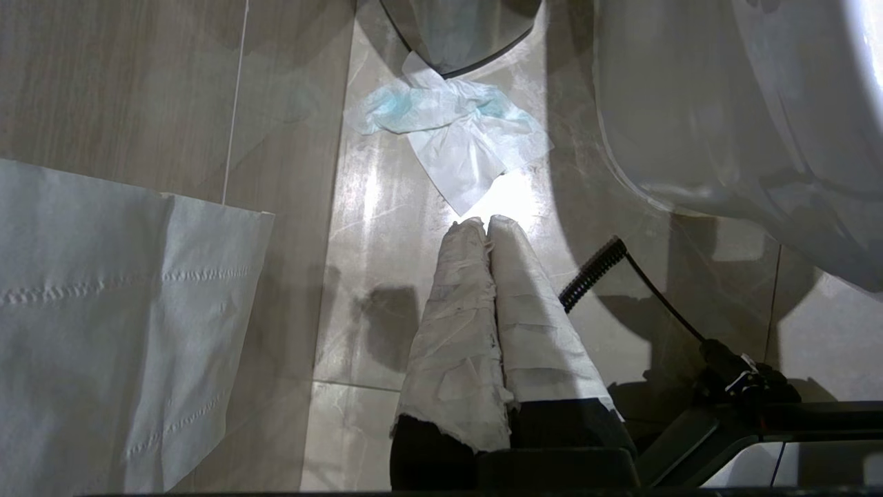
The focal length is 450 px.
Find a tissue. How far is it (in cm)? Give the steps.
Pixel: (477, 139)
Edge pixels: (421, 164), (486, 84)
Size in the image = sqrt((486 - 421)**2 + (164 - 84)**2) = 103 px
Actual size ~ 13.9 cm
Distance from the camera = focal length * actual size / size in the image = 450 * 13.9 / 103 = 60.7 cm
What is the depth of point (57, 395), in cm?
9.7
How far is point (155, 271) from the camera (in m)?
0.13
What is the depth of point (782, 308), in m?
0.61
